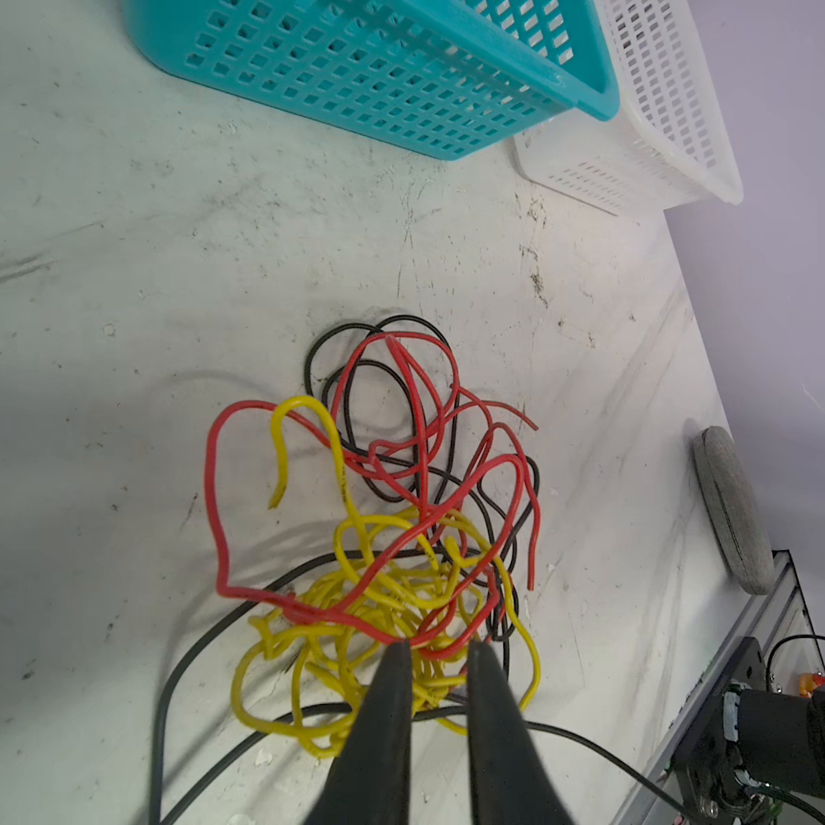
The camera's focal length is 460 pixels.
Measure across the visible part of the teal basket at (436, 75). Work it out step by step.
Actual span ≈ 22.3 cm
Edges: (189, 79), (614, 79)
Apparent span = 614 - 189 = 425 px
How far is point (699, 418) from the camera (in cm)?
52.7
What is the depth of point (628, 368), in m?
0.434
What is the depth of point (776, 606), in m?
0.552
